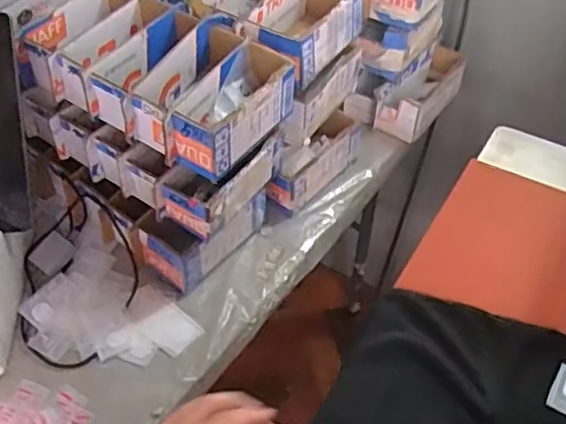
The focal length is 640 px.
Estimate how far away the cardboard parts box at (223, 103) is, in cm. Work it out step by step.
Edge pixels: (177, 163), (286, 58)
True span ≈ 17.2 cm
Apparent span = √((286 - 177)² + (163 - 58)²) = 151 px
Distance from the camera = focal length × true span / apparent span = 640 × 17.2 / 151 = 72.9 cm
